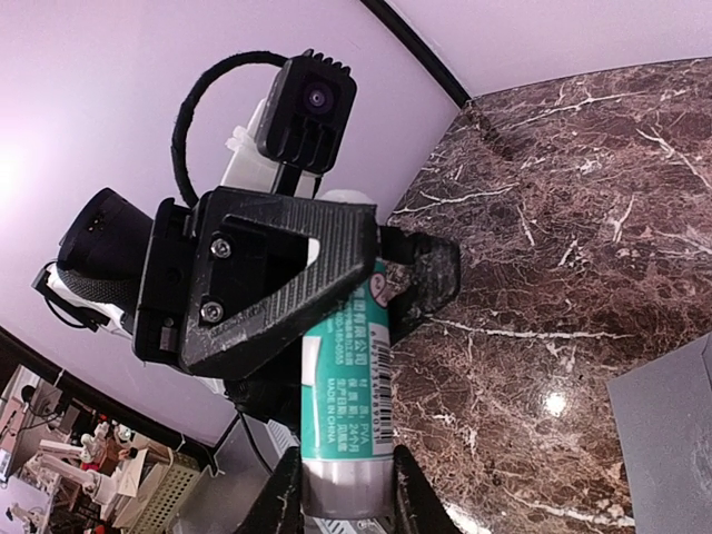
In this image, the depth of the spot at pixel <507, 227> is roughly 494mm.
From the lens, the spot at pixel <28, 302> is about 523mm away.
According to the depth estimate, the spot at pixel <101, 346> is 601mm from the camera.
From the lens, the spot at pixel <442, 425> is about 390mm away.
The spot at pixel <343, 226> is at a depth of 92mm.
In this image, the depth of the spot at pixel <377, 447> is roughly 81mm.
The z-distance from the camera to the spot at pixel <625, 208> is 355mm.
